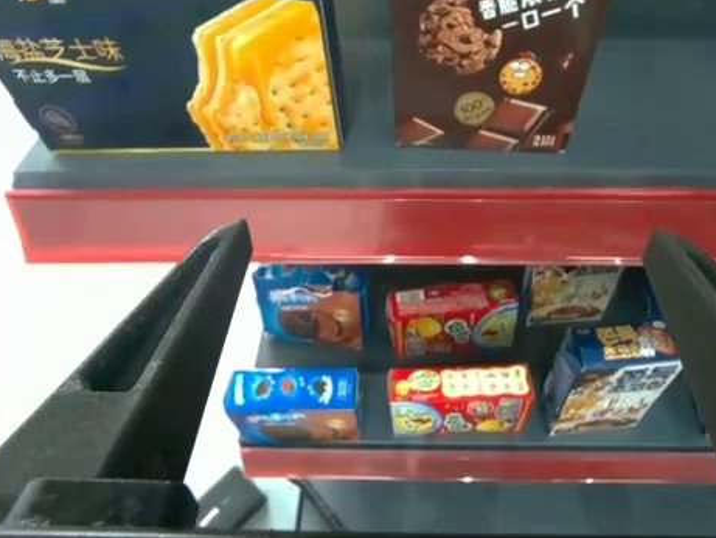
the brown cookie box seen at (491, 64) ↔ the spot at (494, 386) distance (centimetres): 36.6
closer to viewer the spot at (435, 209) vs the spot at (286, 493): spot at (435, 209)
distance from camera to the black cracker box seen at (168, 64) (centimetres): 24.9
Euclidean the spot at (406, 139)–the spot at (277, 95) (centimetres): 6.8
